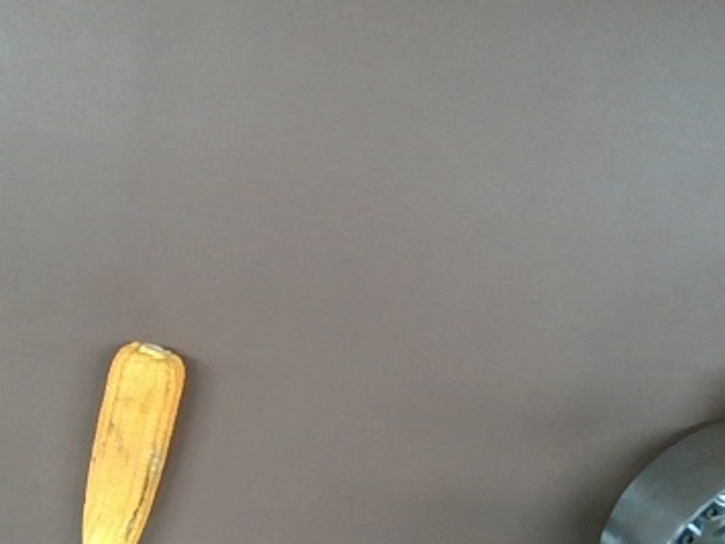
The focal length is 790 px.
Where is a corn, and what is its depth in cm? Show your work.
Pixel: (145, 377)
Endpoints: (94, 445), (163, 461)
Apparent size = √((163 − 94)² + (461 − 445)²) = 71 px
Physical size ≈ 4.7 cm
Distance from the camera = focal length × physical size / apparent size = 790 × 4.7 / 71 = 52.3 cm
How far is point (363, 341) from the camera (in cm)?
54.3
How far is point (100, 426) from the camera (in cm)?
52.1
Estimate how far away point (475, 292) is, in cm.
53.4
